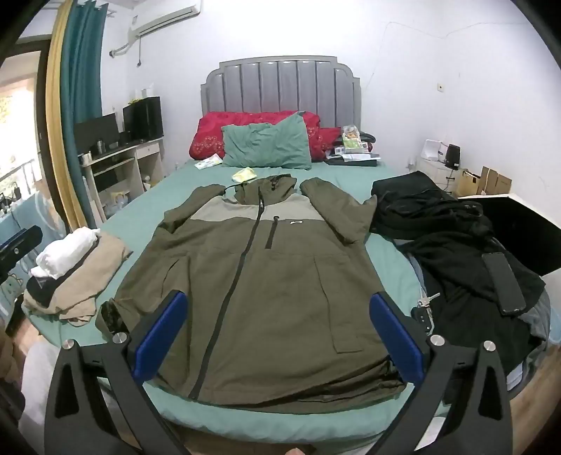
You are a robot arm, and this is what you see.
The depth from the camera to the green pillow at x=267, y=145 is 1.205m.
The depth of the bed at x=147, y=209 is 0.791m.
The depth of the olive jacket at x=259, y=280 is 0.427m.
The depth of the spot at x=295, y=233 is 0.585m.
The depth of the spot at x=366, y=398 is 0.209m.
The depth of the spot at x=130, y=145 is 1.396m.
